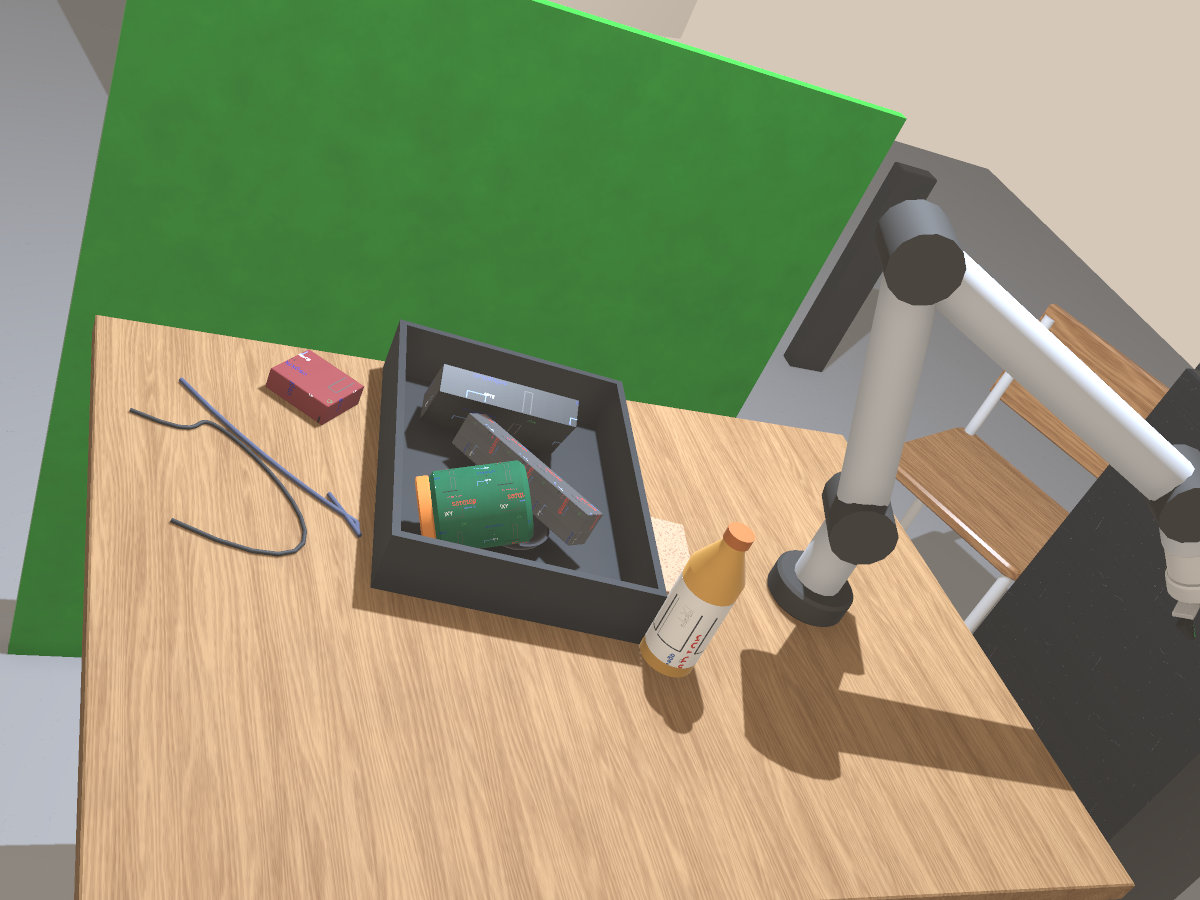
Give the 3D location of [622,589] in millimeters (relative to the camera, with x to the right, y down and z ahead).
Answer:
(24, 146, 1291)

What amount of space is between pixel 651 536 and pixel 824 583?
0.799 feet

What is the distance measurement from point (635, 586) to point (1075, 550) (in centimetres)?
134.7

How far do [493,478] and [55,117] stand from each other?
9.282 feet

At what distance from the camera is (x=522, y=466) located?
4.281ft

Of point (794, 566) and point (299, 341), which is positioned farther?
point (299, 341)

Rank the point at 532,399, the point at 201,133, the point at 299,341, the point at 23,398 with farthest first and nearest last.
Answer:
the point at 23,398
the point at 299,341
the point at 201,133
the point at 532,399

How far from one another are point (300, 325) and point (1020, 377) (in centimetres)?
103.0

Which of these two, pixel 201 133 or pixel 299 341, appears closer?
pixel 201 133

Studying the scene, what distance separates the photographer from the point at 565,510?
4.506 ft

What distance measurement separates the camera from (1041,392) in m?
1.330

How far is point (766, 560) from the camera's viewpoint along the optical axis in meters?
1.565

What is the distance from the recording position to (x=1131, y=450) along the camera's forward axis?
4.472 ft

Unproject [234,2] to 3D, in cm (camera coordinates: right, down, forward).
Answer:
(-44.4, -54.3, 149.8)

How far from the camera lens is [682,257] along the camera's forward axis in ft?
6.358

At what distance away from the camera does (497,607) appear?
4.226 feet

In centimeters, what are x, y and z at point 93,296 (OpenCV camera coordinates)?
(-69.8, -21.2, 170.1)

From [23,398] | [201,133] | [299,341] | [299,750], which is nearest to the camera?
[299,750]

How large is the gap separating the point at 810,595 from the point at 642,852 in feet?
1.500

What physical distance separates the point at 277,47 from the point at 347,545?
0.673 meters

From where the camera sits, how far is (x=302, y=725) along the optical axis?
1.087 m

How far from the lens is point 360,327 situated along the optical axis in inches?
73.08

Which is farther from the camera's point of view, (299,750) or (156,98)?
(156,98)
